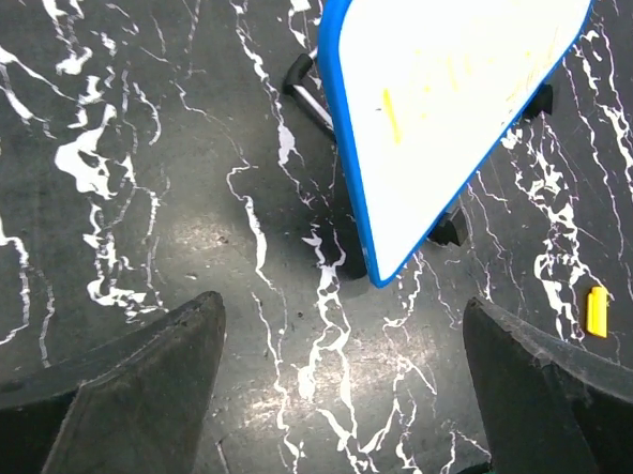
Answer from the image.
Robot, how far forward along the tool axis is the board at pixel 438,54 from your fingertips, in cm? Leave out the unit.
10.5
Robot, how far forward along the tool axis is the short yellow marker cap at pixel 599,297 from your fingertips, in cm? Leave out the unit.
13.5
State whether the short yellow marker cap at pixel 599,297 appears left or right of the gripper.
right
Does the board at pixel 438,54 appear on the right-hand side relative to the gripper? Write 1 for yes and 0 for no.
1
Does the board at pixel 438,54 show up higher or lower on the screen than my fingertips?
higher
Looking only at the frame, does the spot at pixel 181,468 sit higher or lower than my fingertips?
lower
